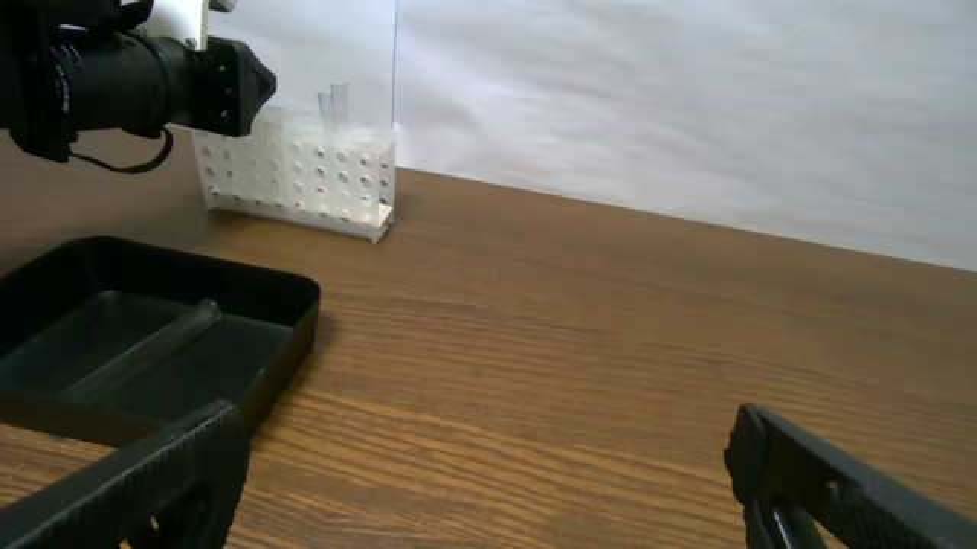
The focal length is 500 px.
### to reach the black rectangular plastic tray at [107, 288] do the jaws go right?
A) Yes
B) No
B

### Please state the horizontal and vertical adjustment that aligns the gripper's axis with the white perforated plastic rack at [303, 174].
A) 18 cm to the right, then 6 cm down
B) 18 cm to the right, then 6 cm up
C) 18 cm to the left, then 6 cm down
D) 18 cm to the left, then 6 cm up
C

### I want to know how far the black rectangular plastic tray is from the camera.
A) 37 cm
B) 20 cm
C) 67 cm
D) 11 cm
A

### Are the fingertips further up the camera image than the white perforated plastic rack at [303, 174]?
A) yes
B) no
B

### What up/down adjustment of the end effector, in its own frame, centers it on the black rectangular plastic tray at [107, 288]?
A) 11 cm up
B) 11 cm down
B

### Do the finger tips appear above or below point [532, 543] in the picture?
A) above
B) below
A

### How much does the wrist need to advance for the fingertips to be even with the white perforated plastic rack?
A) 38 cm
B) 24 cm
A

